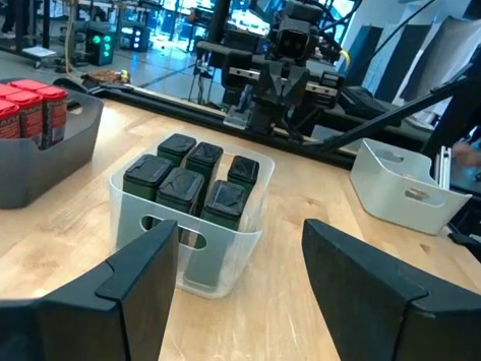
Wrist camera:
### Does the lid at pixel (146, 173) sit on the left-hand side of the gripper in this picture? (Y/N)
Y

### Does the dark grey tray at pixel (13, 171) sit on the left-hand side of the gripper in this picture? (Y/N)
Y

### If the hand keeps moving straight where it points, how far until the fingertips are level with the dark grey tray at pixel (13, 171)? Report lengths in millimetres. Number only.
205

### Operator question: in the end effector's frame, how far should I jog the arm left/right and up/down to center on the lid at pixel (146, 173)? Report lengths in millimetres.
left by 64 / down by 38

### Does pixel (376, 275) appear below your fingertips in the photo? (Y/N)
Y

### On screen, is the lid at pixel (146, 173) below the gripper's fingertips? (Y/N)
N

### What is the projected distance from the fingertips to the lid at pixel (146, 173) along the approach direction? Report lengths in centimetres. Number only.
18.1

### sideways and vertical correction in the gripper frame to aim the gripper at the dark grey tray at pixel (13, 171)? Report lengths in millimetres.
left by 198 / down by 44

